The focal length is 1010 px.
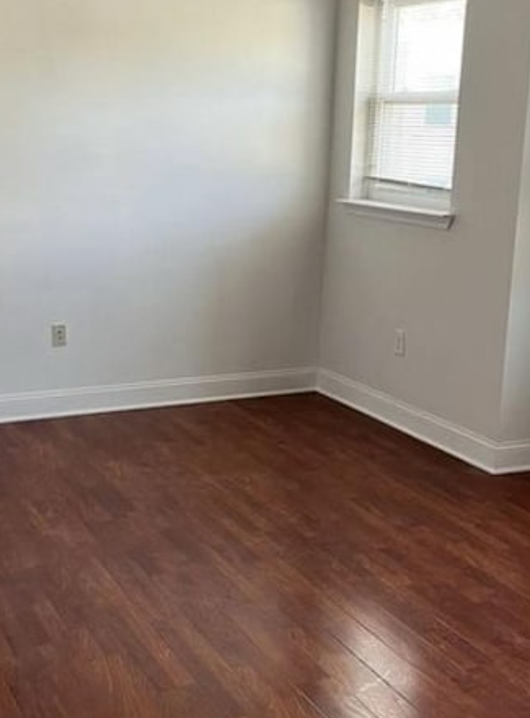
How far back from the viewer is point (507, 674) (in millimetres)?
2801

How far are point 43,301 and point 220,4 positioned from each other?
1.69m

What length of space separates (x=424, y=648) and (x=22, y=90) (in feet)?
10.1

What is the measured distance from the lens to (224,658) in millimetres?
2795

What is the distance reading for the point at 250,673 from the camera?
273 cm

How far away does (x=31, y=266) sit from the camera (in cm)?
476

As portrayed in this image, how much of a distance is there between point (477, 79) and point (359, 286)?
4.14 ft

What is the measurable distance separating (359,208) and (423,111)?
1.93 ft

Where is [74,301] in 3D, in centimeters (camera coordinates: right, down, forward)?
(-94, -29, 489)

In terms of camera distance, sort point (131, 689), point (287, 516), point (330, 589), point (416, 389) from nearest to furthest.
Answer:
point (131, 689) < point (330, 589) < point (287, 516) < point (416, 389)

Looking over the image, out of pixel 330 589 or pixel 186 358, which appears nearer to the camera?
pixel 330 589

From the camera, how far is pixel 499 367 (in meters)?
4.35

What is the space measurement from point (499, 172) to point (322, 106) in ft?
4.49

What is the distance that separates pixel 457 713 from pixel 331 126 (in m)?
3.49

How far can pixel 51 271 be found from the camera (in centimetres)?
481

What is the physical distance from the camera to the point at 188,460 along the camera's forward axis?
441cm

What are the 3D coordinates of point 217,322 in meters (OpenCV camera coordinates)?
(-0.25, -0.19, 5.28)

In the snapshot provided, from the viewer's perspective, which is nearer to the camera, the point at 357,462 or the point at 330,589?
the point at 330,589

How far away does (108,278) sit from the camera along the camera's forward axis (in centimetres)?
495

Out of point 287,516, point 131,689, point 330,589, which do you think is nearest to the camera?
point 131,689

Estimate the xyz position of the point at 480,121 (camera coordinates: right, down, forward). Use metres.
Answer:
(0.90, -1.00, 4.35)

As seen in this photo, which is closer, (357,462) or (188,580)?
(188,580)

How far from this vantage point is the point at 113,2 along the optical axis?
468 centimetres
